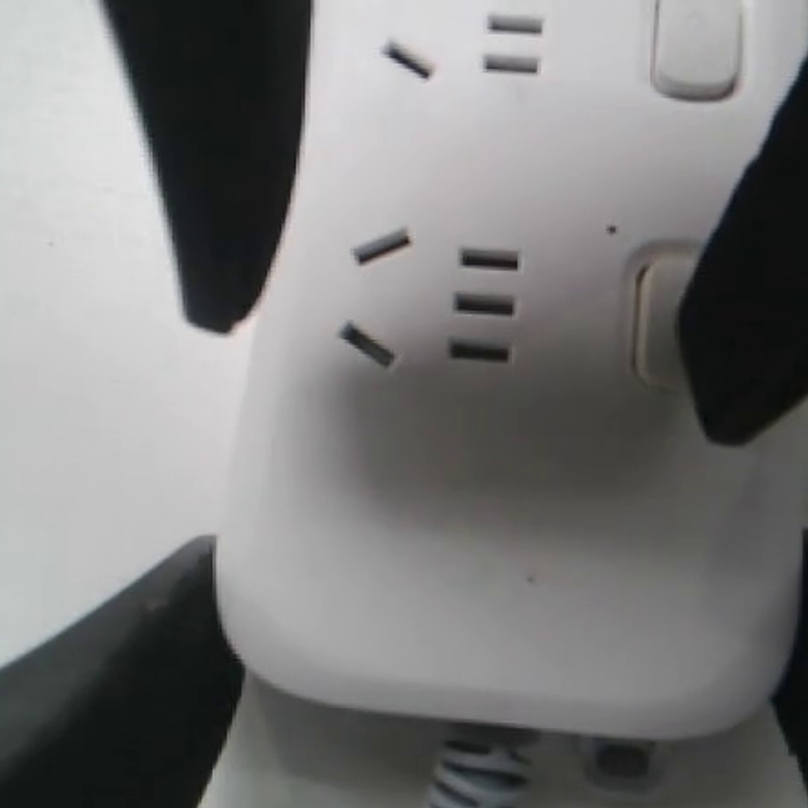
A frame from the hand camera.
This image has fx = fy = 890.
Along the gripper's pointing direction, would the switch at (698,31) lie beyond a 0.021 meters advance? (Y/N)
Y.

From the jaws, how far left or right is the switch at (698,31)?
Right by 1.0 inches.

